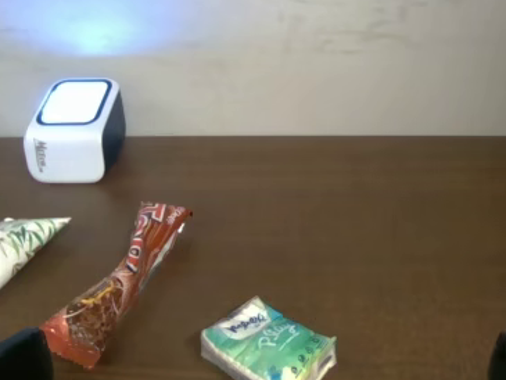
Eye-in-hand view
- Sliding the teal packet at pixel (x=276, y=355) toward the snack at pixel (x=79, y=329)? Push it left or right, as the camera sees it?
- left
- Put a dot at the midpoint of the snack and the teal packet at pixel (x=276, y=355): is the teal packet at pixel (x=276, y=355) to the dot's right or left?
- right
